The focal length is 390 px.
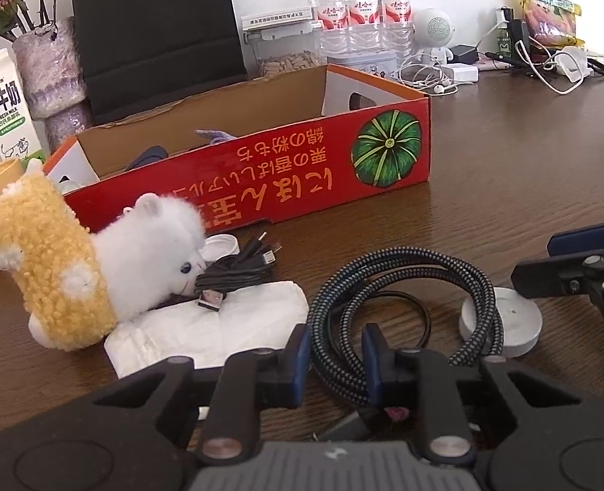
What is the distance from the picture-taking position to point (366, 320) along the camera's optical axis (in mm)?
189

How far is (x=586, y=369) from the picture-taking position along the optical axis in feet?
0.448

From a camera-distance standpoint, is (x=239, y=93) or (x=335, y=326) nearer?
(x=335, y=326)

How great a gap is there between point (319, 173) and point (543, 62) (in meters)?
0.669

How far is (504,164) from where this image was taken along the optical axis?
12.26 inches

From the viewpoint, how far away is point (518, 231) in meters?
0.229

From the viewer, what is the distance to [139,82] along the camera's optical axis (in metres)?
0.532

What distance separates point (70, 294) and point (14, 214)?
0.183 ft

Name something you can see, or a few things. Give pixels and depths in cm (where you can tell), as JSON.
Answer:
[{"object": "bundled black USB cable", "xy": [235, 276]}, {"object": "plush alpaca", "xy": [79, 265], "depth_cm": 18.3}, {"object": "white round puck", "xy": [506, 320], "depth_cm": 15.9}, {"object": "white folded cloth", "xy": [204, 333], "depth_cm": 18.2}, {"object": "braided cable", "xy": [407, 276]}, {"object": "red cardboard box", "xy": [256, 171], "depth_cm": 25.5}]

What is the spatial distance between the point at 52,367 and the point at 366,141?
0.846ft

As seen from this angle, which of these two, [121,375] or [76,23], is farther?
[76,23]

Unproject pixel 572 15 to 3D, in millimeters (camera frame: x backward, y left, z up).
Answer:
(-650, -641, 561)

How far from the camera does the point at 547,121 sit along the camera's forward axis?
1.290ft

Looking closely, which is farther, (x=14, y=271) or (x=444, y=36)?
(x=444, y=36)

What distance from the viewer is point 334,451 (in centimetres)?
5.9

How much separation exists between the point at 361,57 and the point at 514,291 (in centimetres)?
50.1

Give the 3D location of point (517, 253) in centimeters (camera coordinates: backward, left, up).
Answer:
(-21.2, -13.1, -0.5)

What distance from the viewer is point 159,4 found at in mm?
476
